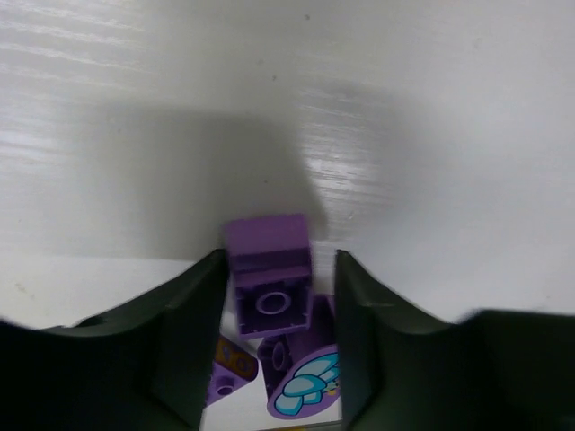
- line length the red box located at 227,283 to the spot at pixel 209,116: not in this picture
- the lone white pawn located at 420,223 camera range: lone white pawn not found
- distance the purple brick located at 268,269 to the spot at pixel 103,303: 7.5 cm
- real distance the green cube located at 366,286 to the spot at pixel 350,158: green cube not found
